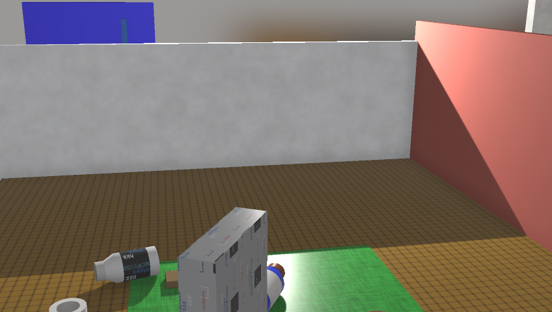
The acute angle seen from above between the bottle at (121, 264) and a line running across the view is 26°.
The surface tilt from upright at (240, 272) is 0°.
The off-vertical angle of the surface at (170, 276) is 90°.
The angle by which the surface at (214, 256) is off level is 0°.
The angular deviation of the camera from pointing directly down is 74°.
